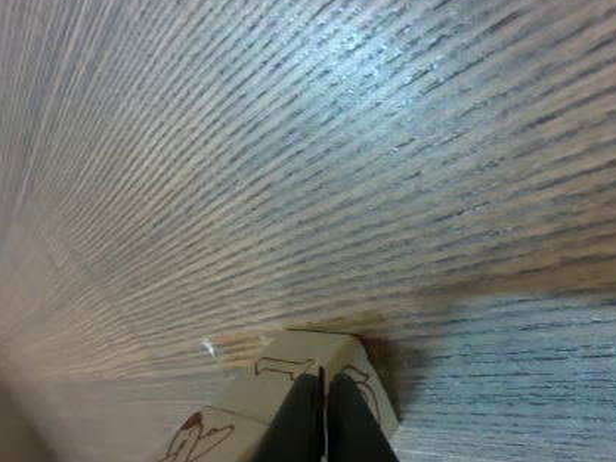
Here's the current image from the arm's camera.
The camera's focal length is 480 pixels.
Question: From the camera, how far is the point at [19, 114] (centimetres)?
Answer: Close to 18.4 centimetres.

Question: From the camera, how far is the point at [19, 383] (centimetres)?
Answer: Close to 53.9 centimetres.

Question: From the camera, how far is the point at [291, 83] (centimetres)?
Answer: Close to 9.3 centimetres.

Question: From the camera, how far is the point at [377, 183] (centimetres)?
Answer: Close to 9.2 centimetres.

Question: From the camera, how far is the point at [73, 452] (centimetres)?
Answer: Close to 54.5 centimetres.

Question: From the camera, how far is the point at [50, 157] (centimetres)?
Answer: Close to 18.5 centimetres.

